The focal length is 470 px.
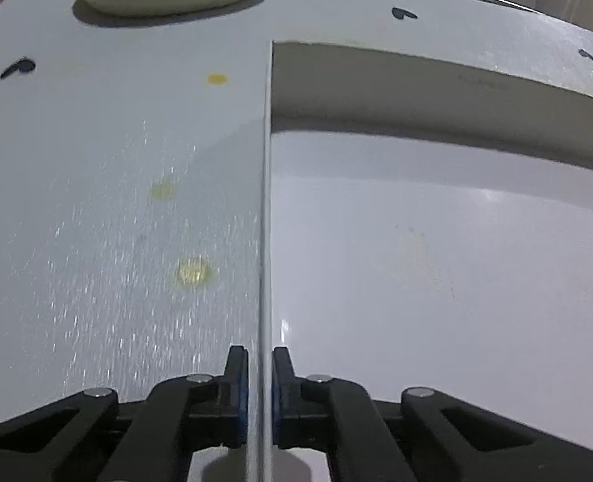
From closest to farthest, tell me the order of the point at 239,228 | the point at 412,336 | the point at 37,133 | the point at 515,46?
the point at 412,336 → the point at 239,228 → the point at 37,133 → the point at 515,46

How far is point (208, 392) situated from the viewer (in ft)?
0.328

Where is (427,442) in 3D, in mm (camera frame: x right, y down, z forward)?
(24, 36, 77)

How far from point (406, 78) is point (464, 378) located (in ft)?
0.571

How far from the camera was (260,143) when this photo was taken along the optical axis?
0.851 feet

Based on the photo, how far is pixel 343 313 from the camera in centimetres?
19.5

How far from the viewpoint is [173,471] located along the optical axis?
6.5 centimetres

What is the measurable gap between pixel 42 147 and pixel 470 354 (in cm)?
25.2

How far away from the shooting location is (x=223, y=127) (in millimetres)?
266

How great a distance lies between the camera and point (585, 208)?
0.266m

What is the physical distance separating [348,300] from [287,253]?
35mm

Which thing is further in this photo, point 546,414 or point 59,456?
point 546,414

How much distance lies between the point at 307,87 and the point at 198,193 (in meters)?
0.093

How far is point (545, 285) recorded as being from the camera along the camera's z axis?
0.219 meters

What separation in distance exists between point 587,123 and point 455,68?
117 millimetres

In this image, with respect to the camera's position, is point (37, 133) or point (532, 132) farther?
point (532, 132)

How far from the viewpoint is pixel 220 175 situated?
24.0 centimetres

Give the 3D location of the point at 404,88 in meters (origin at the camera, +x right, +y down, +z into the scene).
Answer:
(0.067, -0.092, 0.267)

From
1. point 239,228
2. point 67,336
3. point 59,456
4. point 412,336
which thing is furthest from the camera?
point 239,228

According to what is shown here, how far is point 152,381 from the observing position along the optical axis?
0.544 ft

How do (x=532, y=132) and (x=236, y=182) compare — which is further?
(x=532, y=132)

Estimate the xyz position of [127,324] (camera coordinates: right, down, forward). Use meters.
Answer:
(-0.069, 0.034, 0.179)

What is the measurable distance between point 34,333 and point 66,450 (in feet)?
0.415
